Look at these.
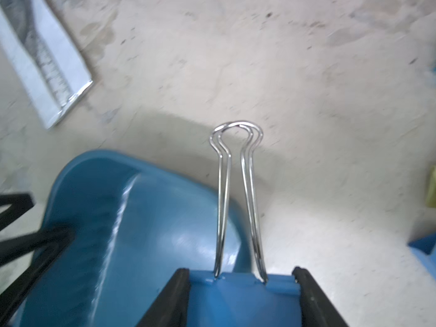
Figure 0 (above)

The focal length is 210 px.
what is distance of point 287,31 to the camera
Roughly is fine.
19 cm.

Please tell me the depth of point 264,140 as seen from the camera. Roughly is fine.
19 cm.

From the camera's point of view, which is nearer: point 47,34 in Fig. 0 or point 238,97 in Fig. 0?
Point 238,97 in Fig. 0.

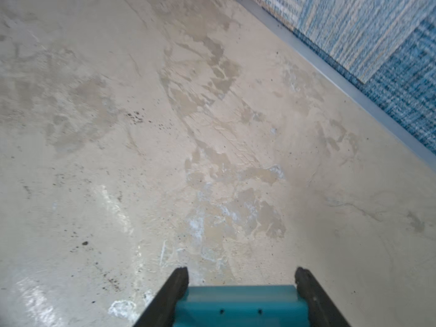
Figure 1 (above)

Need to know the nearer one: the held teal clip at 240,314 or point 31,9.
The held teal clip at 240,314.

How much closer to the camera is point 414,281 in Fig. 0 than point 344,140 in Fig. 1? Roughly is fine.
9 cm.

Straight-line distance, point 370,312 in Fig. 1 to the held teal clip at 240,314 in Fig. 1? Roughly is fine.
20 cm.

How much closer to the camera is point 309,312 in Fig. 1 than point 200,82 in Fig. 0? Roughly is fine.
14 cm.

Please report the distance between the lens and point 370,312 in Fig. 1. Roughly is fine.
18 cm.

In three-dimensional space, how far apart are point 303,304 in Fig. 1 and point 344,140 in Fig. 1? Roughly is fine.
22 cm.

